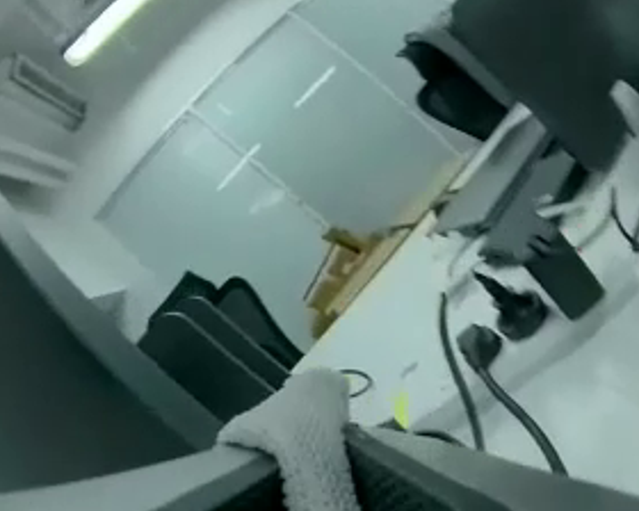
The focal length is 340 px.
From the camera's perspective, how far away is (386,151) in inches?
106.81

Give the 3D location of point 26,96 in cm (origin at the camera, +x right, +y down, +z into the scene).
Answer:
(-202.7, -110.3, 186.9)

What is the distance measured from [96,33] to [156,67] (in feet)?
2.744

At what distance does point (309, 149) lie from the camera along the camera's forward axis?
2.675 meters

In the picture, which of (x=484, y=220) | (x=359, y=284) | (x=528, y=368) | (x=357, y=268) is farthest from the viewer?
(x=357, y=268)

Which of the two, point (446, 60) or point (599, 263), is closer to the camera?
point (599, 263)

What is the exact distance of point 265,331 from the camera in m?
1.287

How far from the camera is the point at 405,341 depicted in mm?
479

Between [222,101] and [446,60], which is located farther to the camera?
[222,101]

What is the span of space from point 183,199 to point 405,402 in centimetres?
265.8

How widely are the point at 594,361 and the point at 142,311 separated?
2901mm

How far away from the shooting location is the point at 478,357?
0.237 m

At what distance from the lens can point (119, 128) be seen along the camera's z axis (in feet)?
8.462

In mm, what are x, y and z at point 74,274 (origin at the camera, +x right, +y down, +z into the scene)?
(-1694, 127, 2112)

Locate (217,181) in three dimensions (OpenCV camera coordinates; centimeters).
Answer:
(-79.8, -58.4, 264.1)

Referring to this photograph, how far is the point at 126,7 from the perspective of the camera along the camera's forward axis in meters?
1.814

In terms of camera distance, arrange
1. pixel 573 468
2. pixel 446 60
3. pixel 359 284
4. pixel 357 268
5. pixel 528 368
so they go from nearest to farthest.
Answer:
1. pixel 573 468
2. pixel 528 368
3. pixel 446 60
4. pixel 359 284
5. pixel 357 268

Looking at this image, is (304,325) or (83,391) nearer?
(83,391)

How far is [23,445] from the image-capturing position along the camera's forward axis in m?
0.089

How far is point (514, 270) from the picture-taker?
14.38 inches

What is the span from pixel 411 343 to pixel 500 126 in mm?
814

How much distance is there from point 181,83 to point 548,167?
294.1 centimetres

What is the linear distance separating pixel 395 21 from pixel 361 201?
5.475 feet
